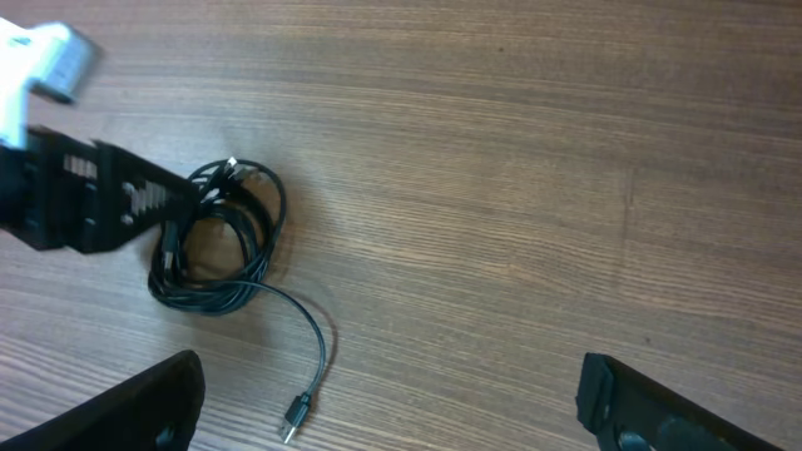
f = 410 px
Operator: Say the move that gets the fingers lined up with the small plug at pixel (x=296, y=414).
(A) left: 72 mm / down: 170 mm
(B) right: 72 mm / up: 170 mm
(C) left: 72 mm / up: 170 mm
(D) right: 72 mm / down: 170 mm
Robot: A
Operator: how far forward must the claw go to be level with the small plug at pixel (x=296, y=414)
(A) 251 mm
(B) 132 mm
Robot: B
